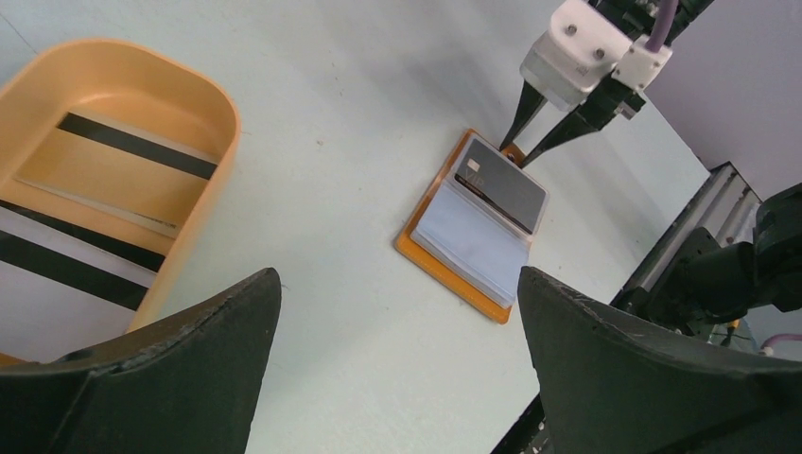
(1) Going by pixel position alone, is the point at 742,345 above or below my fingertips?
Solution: Below
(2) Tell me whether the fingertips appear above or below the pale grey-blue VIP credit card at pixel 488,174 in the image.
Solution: Below
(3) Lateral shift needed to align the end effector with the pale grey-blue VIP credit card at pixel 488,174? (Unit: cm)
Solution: Right: 7.7 cm
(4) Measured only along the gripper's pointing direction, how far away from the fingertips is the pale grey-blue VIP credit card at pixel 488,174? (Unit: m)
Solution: 0.181 m
